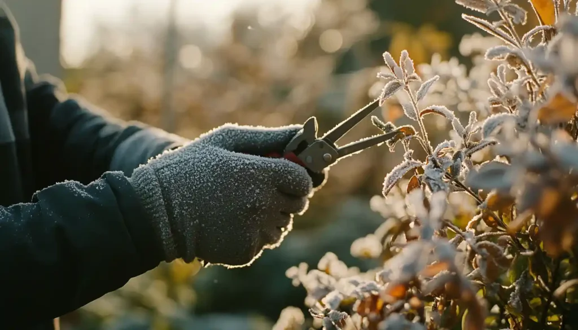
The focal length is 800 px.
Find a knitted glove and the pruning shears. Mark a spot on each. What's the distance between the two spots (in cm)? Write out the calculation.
Knitted glove: at (224, 193), depth ≈ 76.3 cm
Pruning shears: at (327, 145), depth ≈ 78.0 cm
Difference across the image ≈ 10.8 cm
Depth difference = 78.0 - 76.3 = 1.7 cm
Distance = √(difference across the image² + depth difference²) = √(10.8² + 1.7²) = 10.9 cm
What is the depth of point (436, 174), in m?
0.585
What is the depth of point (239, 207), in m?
0.765
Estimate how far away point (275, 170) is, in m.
0.765
